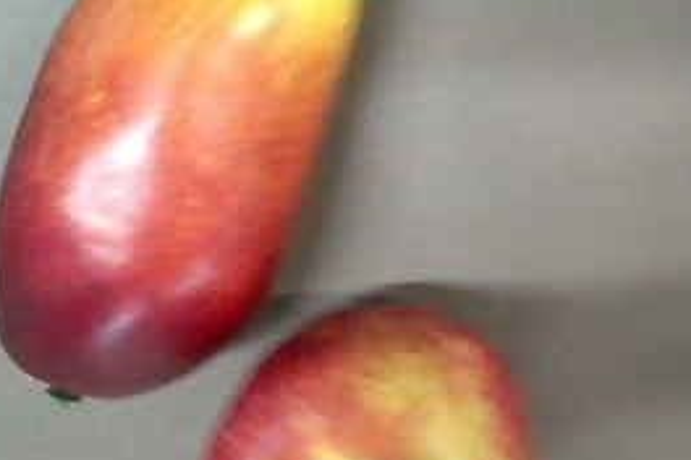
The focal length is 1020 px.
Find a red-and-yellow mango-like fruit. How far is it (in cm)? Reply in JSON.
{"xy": [181, 103], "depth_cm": 20.8}
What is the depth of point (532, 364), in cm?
27.1
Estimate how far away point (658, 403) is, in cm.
27.1
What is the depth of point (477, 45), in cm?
25.2
